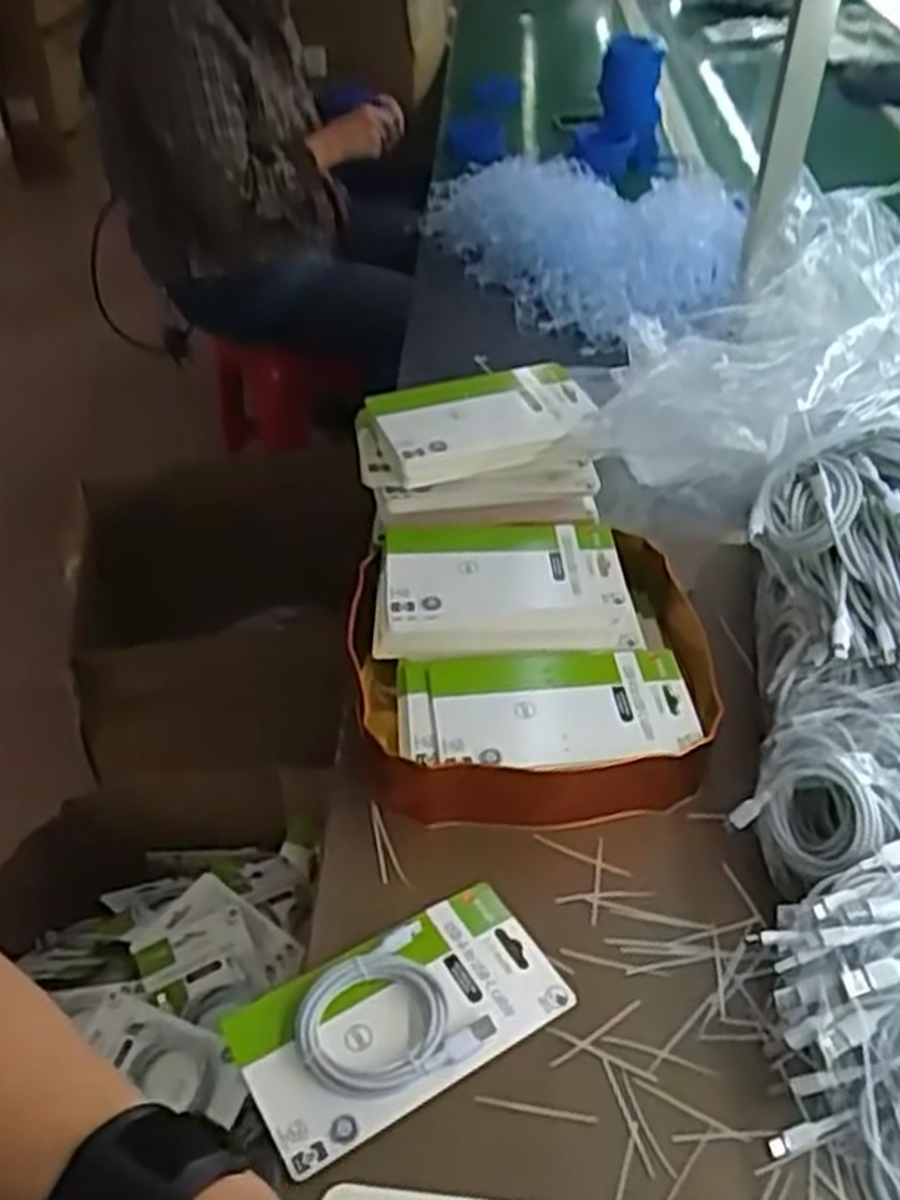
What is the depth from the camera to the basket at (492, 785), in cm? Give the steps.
Edge pixels: (352, 681), (717, 681)
Physical span parallel to the image plane ~ 28.3 cm
Apparent span = 717 - 352 = 365 px
Focal length ~ 1030 px
Distance = focal length * physical span / apparent span = 1030 * 28.3 / 365 = 79.9 cm
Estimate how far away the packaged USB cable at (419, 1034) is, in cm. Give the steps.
Edge pixels: (255, 1107), (531, 935)
Physical span parallel to the image plane ~ 18.7 cm
Apparent span = sqrt((531 - 255)**2 + (1107 - 935)**2) = 325 px
Distance = focal length * physical span / apparent span = 1030 * 18.7 / 325 = 59.3 cm
